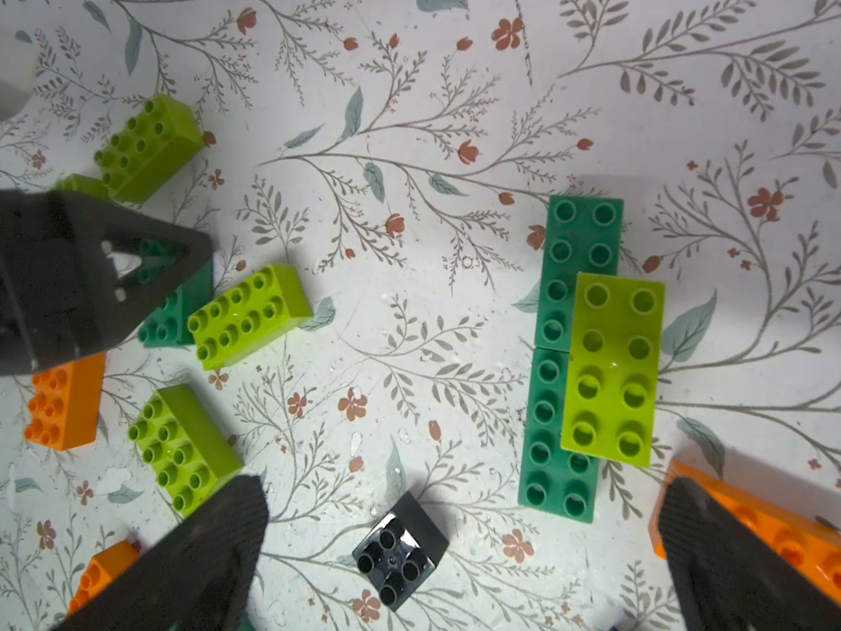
Which way should you move, and how far in each direction, so you point directly at the orange brick at (811, 546)?
Options: 126 millimeters left / 64 millimeters down | 126 millimeters right / 64 millimeters up | 126 millimeters right / 64 millimeters down | 126 millimeters left / 64 millimeters up
=> 126 millimeters right / 64 millimeters down
Which way should you move, and how far in each direction, so you point directly at the lime green lego brick at (618, 304)?
Options: 57 millimeters left / 6 millimeters up | 57 millimeters right / 6 millimeters up
=> 57 millimeters right / 6 millimeters up
Tell me the along-axis distance from the gripper's tips to the orange brick at (811, 546). (Unit: millimetres) A rough figure will do.
=> 31 millimeters
What's the approach-axis offset to the lime green lego brick at (618, 304) from the fingertips?
Options: 117 millimeters | 72 millimeters
=> 72 millimeters
